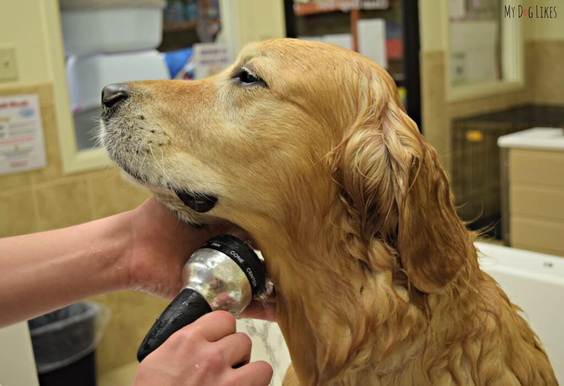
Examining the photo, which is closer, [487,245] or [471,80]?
[487,245]

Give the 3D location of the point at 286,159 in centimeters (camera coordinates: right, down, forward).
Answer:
(1, -5, 90)

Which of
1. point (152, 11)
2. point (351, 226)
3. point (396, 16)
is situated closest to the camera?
point (351, 226)

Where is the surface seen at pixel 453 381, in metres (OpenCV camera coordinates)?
(0.25, 0.28, 0.91)

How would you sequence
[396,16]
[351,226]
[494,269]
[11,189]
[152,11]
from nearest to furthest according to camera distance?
[351,226], [494,269], [11,189], [152,11], [396,16]

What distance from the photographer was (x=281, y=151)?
905mm

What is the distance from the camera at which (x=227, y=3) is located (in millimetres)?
2766

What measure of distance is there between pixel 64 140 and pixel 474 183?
2265 millimetres

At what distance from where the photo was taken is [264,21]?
2867 millimetres

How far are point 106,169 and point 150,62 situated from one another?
54 centimetres

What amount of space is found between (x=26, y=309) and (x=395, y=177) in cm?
68

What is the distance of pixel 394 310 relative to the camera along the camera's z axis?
85 cm

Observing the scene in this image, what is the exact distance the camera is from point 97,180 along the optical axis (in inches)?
95.9

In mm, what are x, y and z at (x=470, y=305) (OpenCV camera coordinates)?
(282, 168, 917)

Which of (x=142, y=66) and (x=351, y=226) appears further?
(x=142, y=66)

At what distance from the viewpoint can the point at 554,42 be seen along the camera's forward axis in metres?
2.56

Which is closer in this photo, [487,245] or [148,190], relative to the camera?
[148,190]

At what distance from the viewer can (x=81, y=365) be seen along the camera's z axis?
86.9 inches

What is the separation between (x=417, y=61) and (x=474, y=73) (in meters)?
0.51

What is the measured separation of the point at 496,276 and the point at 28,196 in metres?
1.65

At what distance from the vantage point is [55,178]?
233cm

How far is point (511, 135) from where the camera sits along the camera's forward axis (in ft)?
9.20

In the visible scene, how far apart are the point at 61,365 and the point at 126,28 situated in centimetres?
135
